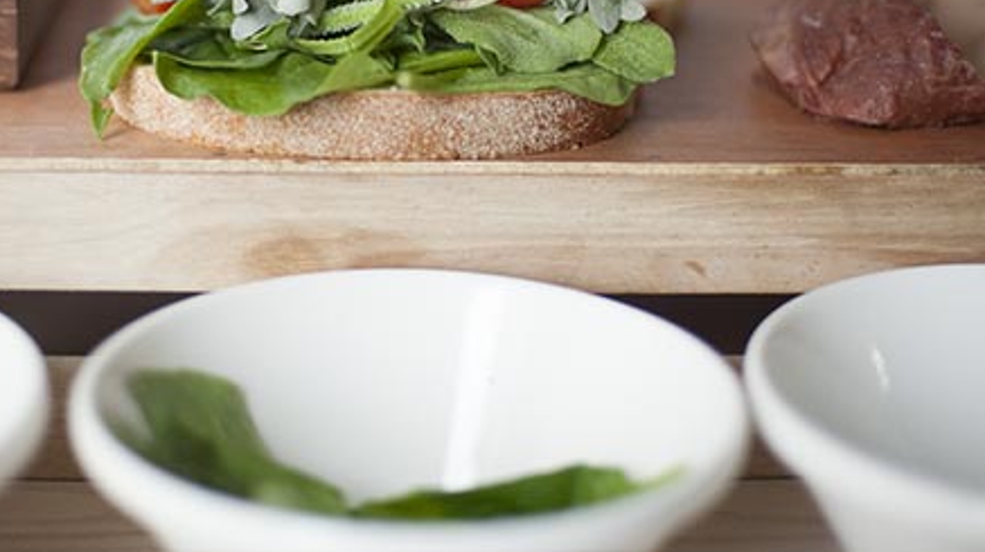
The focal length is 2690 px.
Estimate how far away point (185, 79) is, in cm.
75.3
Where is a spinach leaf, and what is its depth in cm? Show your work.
Location: (271, 79)
Edges: (163, 84), (393, 75)
Span in the image = sqrt((393 - 163)^2 + (84 - 75)^2) = 230 px
True span ≈ 6.4 cm
Distance from the camera = focal length * true span / span in the image = 2690 * 6.4 / 230 = 74.9 cm
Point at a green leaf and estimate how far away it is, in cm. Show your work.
Location: (508, 496)
Edges: (357, 514), (643, 485)
Span in the image = sqrt((643 - 357)^2 + (514 - 485)^2) = 287 px
True span ≈ 6.7 cm
Distance from the camera = focal length * true span / span in the image = 2690 * 6.7 / 287 = 62.8 cm
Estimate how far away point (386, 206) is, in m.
0.752
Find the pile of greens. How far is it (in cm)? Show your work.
Location: (377, 14)
Edges: (89, 37), (643, 10)
Span in the image = sqrt((643 - 89)^2 + (37 - 10)^2) = 555 px
True span ≈ 15.9 cm
Distance from the camera = focal length * true span / span in the image = 2690 * 15.9 / 555 = 77.1 cm
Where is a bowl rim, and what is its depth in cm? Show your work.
Location: (174, 485)
Edges: (73, 404), (749, 444)
Span in the image = sqrt((749 - 73)^2 + (444 - 404)^2) = 677 px
True span ≈ 15.0 cm
Distance from the camera = focal length * true span / span in the image = 2690 * 15.0 / 677 = 59.6 cm
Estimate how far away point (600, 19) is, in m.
0.776
